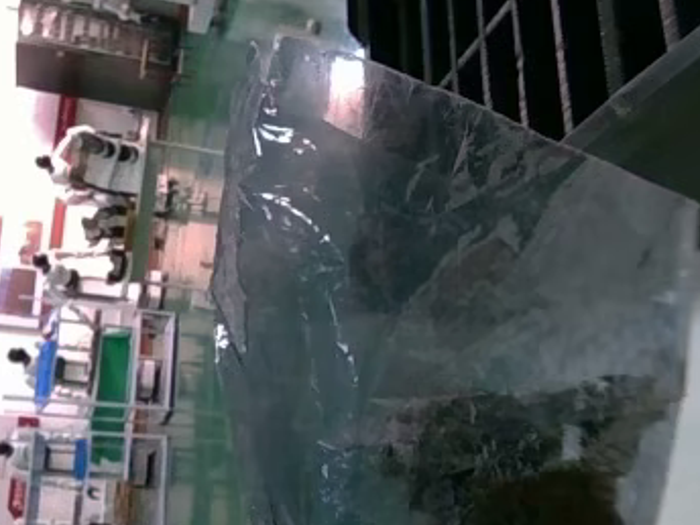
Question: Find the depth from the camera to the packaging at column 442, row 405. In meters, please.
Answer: Approx. 0.160 meters

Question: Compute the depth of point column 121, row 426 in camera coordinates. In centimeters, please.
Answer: Approx. 548.7 centimeters

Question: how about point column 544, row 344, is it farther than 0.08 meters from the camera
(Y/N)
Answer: Y

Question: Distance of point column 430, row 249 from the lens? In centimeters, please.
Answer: Approx. 16.9 centimeters

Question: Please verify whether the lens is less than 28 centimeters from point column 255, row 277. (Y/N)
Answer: Y

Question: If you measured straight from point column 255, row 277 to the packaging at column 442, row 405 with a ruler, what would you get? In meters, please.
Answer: Approx. 0.046 meters

